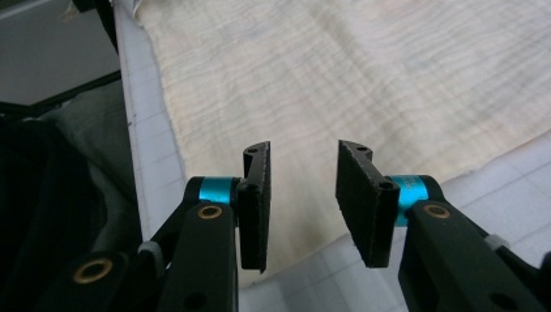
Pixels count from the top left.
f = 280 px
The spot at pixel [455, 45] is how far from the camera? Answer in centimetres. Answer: 17.4 cm
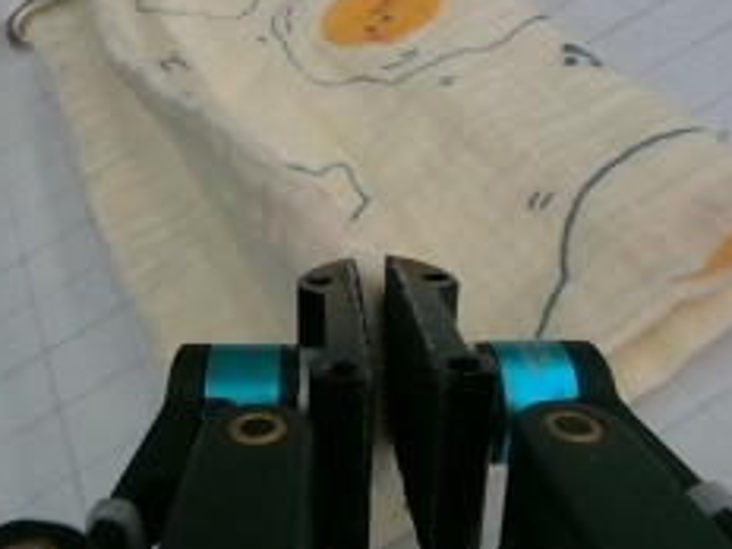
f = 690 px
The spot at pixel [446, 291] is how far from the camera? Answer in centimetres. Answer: 10.2 cm
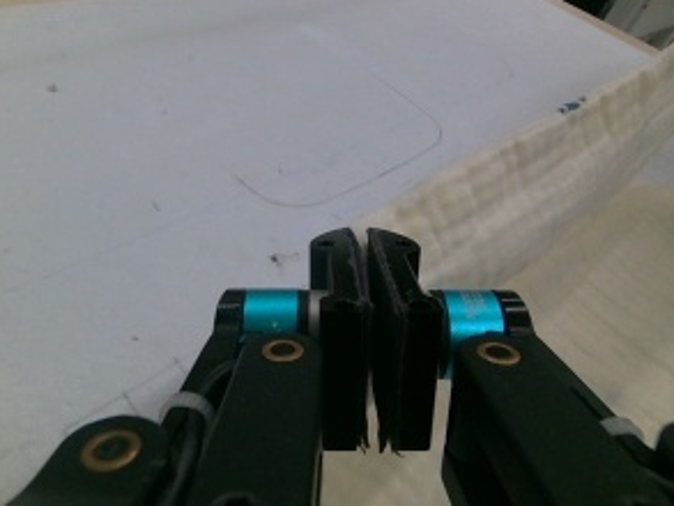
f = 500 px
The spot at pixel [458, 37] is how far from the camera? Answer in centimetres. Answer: 42.3 cm
